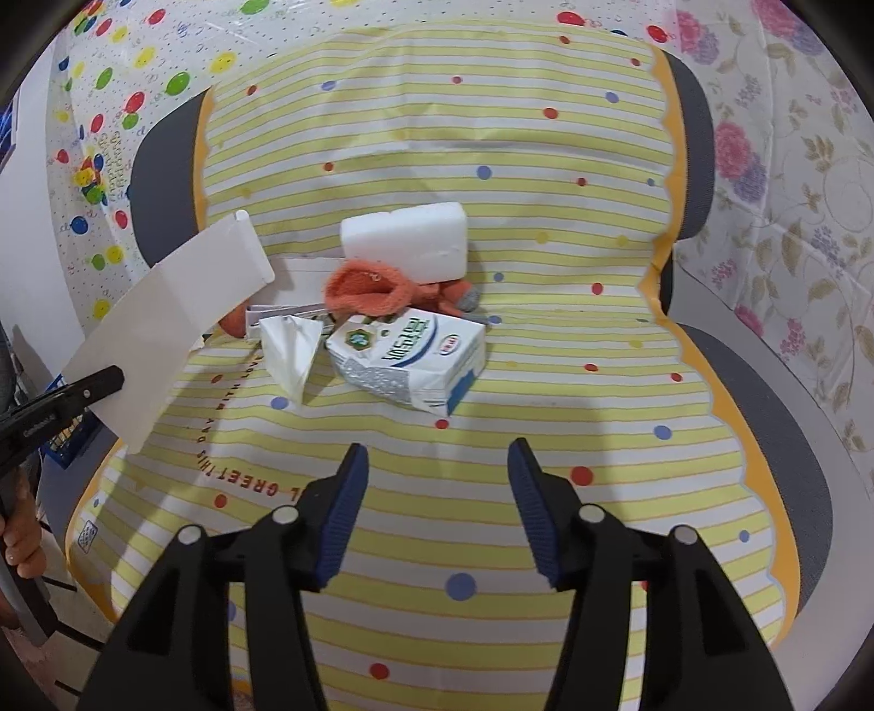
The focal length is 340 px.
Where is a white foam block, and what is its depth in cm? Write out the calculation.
Pixel: (407, 244)
Edge pixels: (343, 254), (468, 239)
Apparent size = √((468 − 343)² + (254 − 239)²) = 126 px
Actual size ≈ 10.3 cm
Depth = focal length × actual size / apparent size = 340 × 10.3 / 126 = 27.8 cm
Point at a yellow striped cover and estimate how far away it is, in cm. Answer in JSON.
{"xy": [492, 547], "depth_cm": 15.4}
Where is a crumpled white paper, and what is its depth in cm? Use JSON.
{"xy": [290, 345], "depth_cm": 23.8}
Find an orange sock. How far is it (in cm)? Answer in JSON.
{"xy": [372, 290], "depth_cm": 25.5}
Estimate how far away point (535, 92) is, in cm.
23.7
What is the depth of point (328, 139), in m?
0.26
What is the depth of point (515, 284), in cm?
36.0
